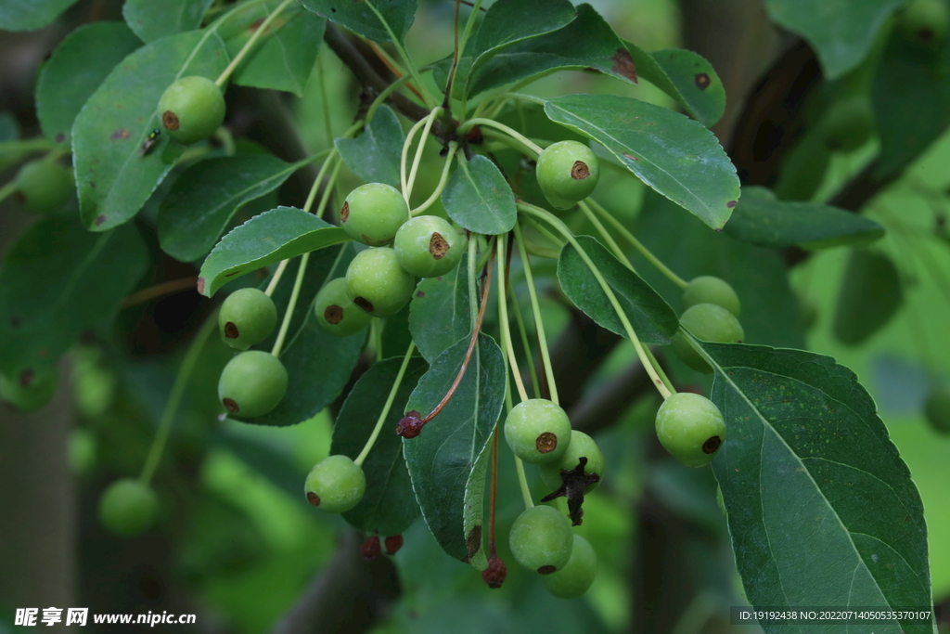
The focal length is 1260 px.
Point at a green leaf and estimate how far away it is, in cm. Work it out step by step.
Location: (456, 444)
Endpoints: (446, 550), (466, 338)
Span in the image = √((466 - 446)² + (550 - 338)²) = 213 px
True span ≈ 3.2 cm
Distance from the camera = focal length × true span / span in the image = 1260 × 3.2 / 213 = 18.9 cm
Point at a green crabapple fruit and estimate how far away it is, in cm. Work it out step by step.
Location: (690, 428)
Endpoints: (672, 394), (710, 461)
Span in the image = √((710 - 672)² + (461 - 394)²) = 77 px
True span ≈ 1.1 cm
Distance from the camera = focal length × true span / span in the image = 1260 × 1.1 / 77 = 18.0 cm
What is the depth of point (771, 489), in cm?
19.6
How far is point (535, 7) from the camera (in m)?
0.203
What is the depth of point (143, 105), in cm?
21.7
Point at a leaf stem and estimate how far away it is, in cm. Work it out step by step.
Location: (605, 290)
Endpoints: (525, 202), (670, 394)
Span in the image = √((670 - 525)² + (394 - 202)²) = 241 px
True span ≈ 3.7 cm
Distance from the camera = focal length × true span / span in the image = 1260 × 3.7 / 241 = 19.3 cm
